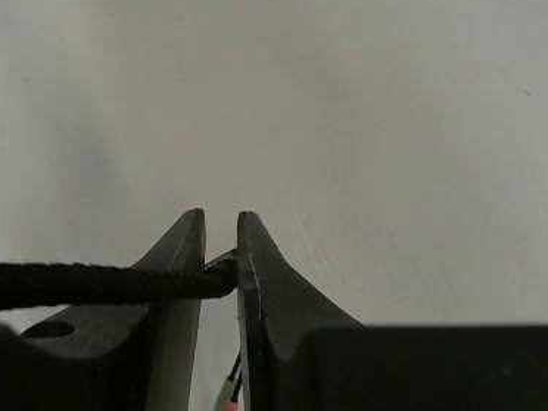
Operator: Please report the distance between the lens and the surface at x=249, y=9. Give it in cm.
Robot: 36.0 cm
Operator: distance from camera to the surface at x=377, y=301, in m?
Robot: 0.342 m
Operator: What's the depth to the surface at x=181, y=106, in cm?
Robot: 34.8 cm
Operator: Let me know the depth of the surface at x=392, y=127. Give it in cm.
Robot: 35.7 cm
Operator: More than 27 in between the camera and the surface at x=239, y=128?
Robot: no
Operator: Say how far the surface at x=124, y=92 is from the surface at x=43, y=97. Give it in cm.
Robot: 4.9 cm
